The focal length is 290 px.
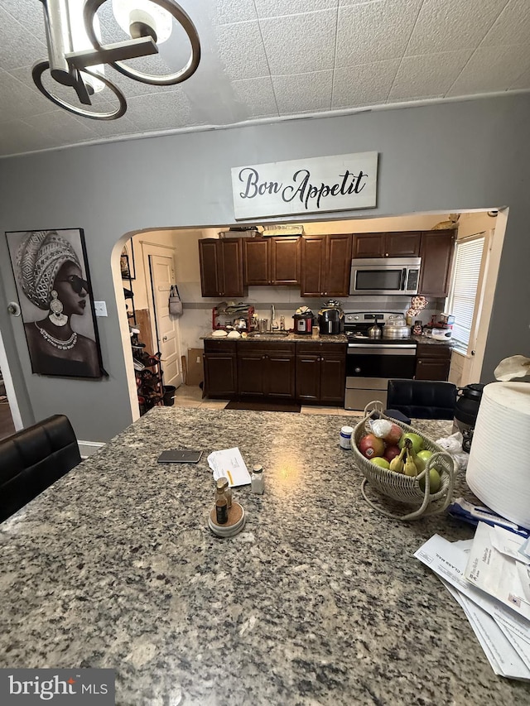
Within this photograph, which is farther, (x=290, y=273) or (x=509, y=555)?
(x=290, y=273)

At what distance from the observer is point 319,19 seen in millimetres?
1186

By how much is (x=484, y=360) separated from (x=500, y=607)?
1.70 meters

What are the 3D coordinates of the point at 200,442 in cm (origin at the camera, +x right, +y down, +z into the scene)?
(-30, 41, 136)

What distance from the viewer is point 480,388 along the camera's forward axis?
4.00ft

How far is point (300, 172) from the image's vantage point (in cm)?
194

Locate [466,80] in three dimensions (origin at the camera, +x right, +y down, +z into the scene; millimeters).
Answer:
(1078, -1456, 1564)

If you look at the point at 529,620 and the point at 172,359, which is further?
the point at 172,359

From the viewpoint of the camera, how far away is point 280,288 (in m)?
4.22

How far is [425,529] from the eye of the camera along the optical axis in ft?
2.87

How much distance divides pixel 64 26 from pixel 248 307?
348 cm

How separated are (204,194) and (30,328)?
1.97 metres

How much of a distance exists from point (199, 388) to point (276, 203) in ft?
10.6

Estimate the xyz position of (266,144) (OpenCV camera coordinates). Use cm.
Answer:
(1, -140, 197)

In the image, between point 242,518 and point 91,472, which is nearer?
point 242,518

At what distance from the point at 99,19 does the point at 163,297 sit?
3182 millimetres

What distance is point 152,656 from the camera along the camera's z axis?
1.92 ft

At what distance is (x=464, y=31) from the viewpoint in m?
1.25

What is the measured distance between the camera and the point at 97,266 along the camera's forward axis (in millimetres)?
2385

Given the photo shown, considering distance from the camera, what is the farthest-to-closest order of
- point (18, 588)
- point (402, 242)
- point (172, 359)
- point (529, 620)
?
point (172, 359) → point (402, 242) → point (18, 588) → point (529, 620)

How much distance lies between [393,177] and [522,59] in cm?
69

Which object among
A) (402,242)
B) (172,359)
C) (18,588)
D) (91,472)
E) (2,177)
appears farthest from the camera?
(172,359)

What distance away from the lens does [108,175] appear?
7.25 feet
